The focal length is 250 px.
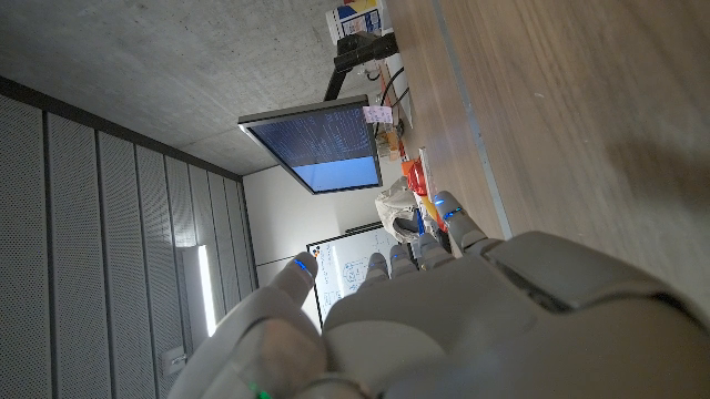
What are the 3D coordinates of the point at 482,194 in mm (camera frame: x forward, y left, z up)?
(281, -144, 18)

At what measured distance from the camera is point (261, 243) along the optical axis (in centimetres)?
251.0

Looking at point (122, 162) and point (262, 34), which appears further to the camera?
point (122, 162)

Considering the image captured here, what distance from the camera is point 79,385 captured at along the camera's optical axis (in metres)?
1.118

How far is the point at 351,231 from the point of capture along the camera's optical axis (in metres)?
2.385

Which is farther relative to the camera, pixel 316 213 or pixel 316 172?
pixel 316 213

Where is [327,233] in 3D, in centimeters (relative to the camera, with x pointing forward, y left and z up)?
(243.6, 28.1, -19.6)

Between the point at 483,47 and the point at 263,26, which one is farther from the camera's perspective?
the point at 263,26

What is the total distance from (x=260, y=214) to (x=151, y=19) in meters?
1.723

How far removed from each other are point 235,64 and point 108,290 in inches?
50.13

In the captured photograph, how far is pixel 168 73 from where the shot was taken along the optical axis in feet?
4.025

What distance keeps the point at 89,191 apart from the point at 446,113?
1.822 m

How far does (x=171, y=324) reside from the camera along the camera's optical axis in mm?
1566

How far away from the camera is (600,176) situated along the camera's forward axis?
12.2cm

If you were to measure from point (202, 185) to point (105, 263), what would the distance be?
0.858m

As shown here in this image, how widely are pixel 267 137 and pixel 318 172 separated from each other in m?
0.257

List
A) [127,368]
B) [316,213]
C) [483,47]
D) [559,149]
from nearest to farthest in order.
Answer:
[559,149], [483,47], [127,368], [316,213]

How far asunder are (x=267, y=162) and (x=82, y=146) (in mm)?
1195

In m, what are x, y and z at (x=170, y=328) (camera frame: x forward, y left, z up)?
(1.554, 1.175, -0.679)

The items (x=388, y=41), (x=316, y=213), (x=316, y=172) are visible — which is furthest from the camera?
(x=316, y=213)

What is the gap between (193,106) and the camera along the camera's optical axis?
1474 mm

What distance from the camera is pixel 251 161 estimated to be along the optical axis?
2.248 metres

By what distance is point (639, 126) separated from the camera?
99mm
